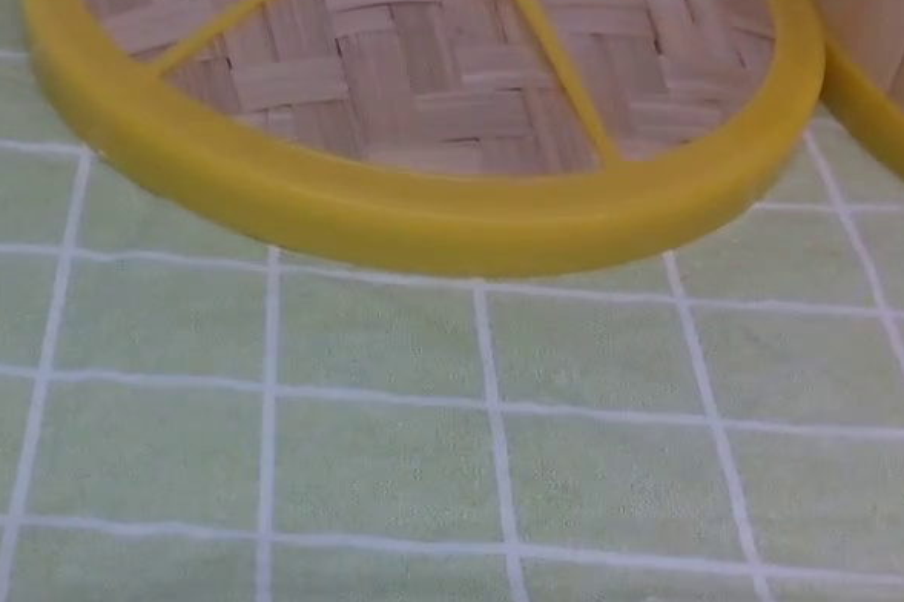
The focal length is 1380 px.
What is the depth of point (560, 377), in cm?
30.1
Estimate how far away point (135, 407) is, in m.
0.282
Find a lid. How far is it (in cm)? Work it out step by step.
Pixel: (422, 56)
Opposite edges: (32, 59), (821, 59)
Apparent span = 821 - 32 = 789 px
Real span ≈ 20.8 cm
Distance = focal length * real span / apparent span = 1380 * 20.8 / 789 = 36.4 cm
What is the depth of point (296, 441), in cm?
27.9
